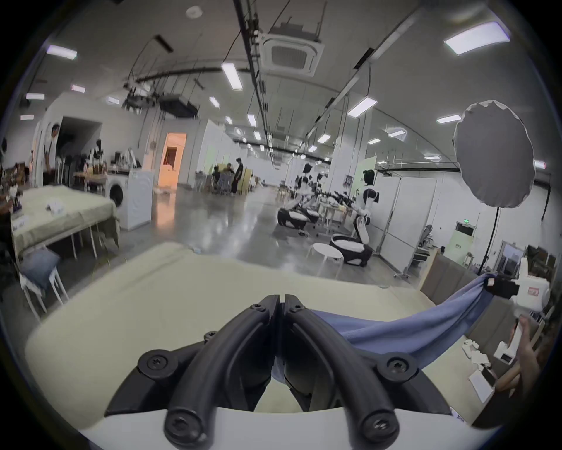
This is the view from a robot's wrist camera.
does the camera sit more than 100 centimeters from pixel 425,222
Yes
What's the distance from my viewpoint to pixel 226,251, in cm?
209
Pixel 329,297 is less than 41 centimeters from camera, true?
No
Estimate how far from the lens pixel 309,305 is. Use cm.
71
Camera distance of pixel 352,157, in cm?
553
